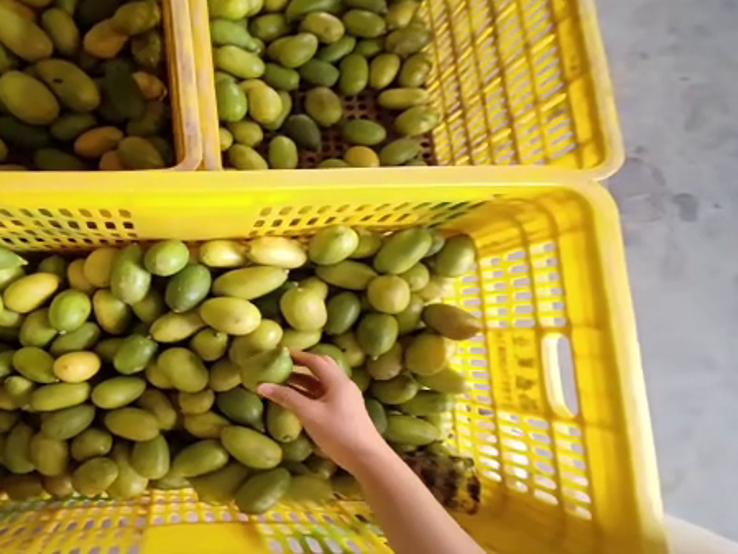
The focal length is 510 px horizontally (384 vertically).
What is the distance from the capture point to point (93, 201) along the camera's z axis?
36.0cm

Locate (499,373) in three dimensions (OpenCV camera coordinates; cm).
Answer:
(11.2, 12.2, 54.5)

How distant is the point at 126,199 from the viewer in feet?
1.211

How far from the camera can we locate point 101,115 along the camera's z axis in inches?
23.41

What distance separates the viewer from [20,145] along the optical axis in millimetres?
557

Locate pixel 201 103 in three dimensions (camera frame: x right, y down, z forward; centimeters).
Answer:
(-13.7, -19.1, 41.6)

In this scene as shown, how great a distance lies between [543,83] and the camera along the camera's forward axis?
590 mm

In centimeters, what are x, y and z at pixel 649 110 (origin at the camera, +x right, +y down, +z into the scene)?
(37.0, -31.2, 94.6)

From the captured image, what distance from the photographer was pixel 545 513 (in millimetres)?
495

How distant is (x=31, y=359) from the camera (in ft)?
1.465

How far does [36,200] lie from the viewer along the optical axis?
1.119ft

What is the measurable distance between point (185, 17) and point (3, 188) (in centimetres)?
24.8

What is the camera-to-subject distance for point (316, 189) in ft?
1.241
